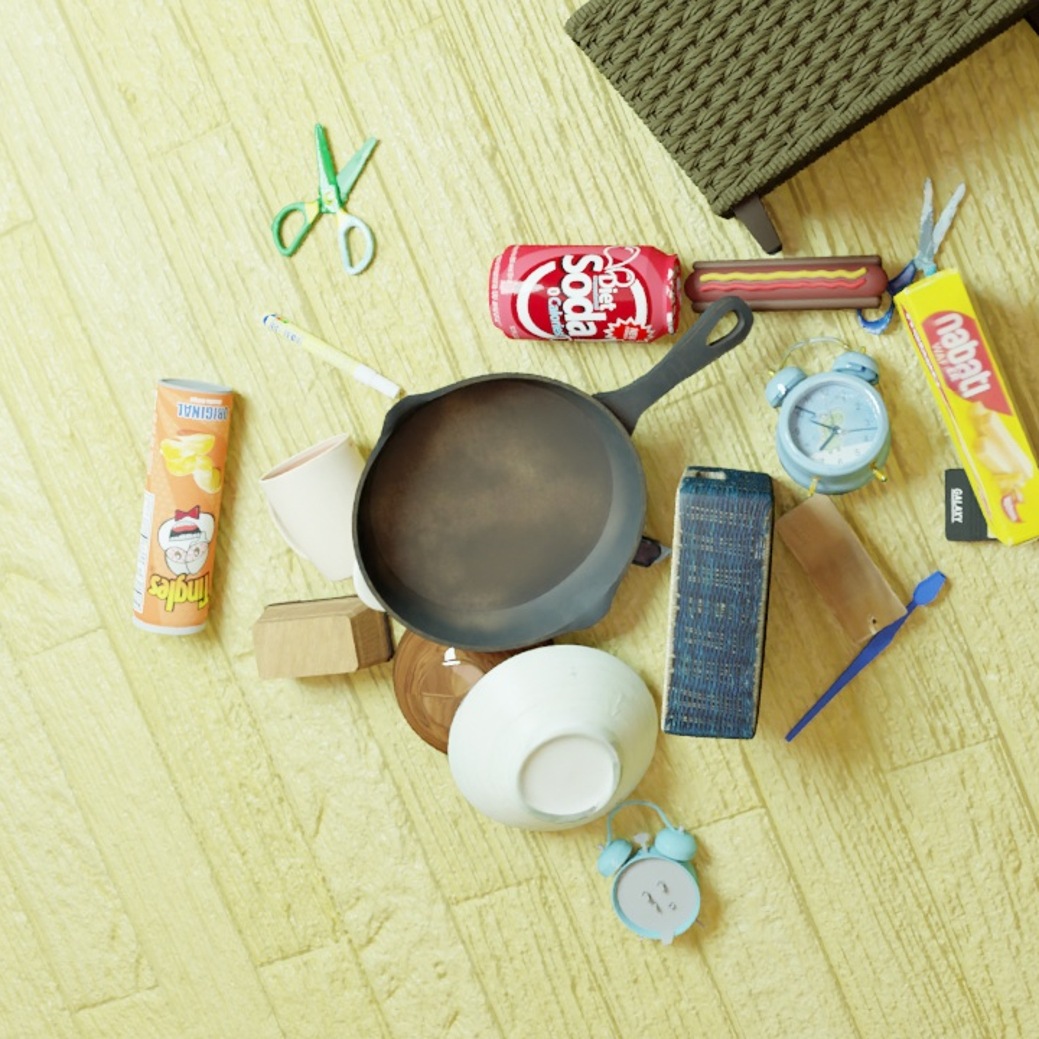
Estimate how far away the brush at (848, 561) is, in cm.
104.3
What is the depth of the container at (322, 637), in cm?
112.7
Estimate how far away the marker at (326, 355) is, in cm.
111.1
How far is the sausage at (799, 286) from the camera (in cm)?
101.4
